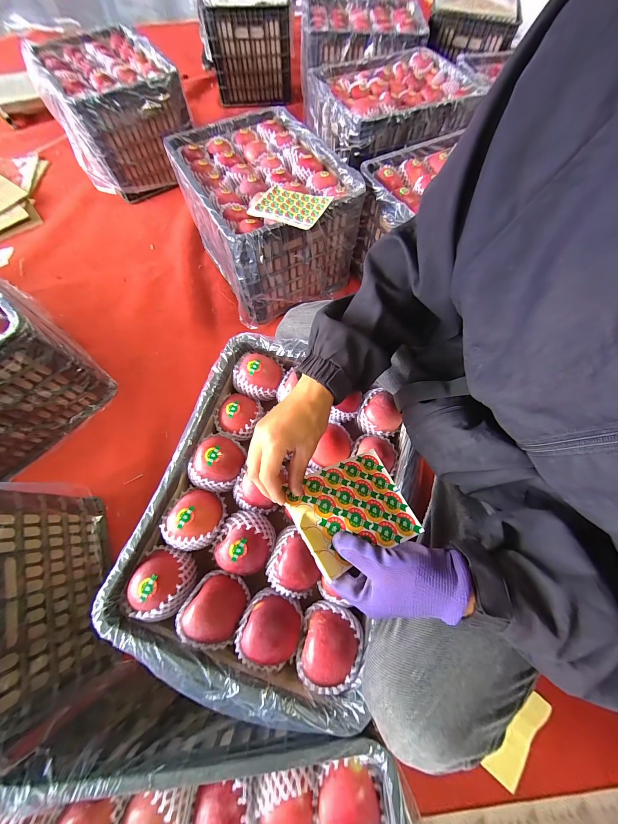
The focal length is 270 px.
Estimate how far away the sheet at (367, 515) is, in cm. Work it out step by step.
Endpoints: (302, 540), (397, 487)
Physical size ≈ 13.2 cm
Size in the image = sqrt((397 - 302)^2 + (540 - 487)^2) = 109 px
Distance = focal length * physical size / size in the image = 270 * 13.2 / 109 = 32.7 cm
